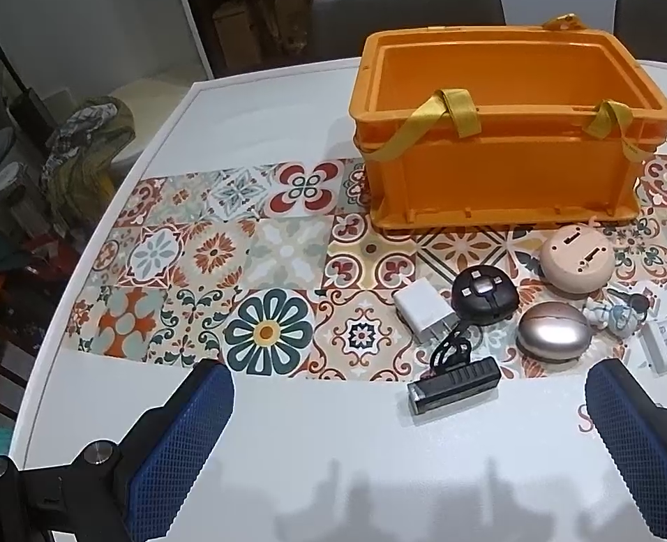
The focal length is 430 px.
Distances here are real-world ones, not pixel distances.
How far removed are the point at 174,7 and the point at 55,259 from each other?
41.63 inches

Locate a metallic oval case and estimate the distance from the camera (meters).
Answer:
(554,333), 0.306 meters

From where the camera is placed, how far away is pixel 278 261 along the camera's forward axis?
45.3cm

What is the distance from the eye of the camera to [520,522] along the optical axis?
0.254 meters

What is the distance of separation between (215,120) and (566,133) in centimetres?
55.8

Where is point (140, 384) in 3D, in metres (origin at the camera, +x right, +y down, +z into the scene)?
(-0.201, 0.116, 0.399)

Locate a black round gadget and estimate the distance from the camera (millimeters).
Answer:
(484, 293), 345 millimeters

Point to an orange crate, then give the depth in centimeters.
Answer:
(504, 157), 34.3 centimeters

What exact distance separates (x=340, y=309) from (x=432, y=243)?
113mm

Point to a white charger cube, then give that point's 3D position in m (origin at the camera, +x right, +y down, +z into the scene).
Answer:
[425, 312], at (0.077, 0.035, 0.353)

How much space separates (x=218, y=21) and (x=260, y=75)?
61.8cm

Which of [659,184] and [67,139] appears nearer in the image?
[659,184]

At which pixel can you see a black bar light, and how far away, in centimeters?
[453,387], 30.4 centimeters

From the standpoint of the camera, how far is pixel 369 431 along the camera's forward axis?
32.7cm

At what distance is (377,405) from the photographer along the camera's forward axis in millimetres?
338

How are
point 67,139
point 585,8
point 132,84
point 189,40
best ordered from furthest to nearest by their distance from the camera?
point 132,84 > point 189,40 > point 67,139 > point 585,8

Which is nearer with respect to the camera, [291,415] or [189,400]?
[189,400]

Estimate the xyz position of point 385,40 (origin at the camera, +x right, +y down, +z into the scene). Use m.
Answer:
(0.051, -0.262, 0.436)

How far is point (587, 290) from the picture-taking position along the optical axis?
327 mm

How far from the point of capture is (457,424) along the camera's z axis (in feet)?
1.024

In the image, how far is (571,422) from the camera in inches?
11.25

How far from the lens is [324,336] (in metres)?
0.387

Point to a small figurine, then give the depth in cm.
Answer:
(612, 315), 30.3 cm
